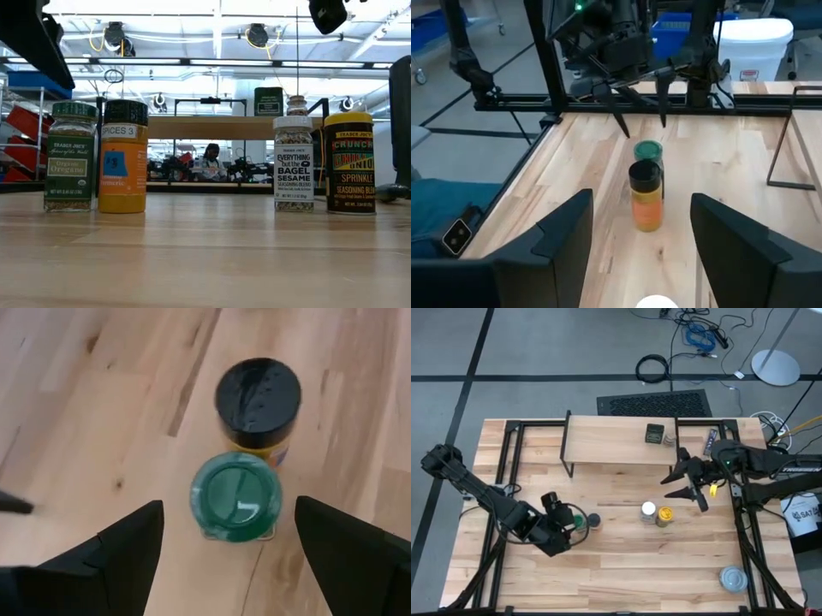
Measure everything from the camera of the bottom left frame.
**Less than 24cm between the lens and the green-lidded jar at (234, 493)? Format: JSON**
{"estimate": true}

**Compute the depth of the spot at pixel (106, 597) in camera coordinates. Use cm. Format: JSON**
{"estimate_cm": 6.4}

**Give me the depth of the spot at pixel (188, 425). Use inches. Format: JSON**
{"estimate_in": 10.6}

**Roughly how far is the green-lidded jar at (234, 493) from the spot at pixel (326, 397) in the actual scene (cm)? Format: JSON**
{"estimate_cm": 17.2}

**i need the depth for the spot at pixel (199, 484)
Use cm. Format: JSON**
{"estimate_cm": 13.9}

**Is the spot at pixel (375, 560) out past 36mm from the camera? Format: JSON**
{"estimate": true}

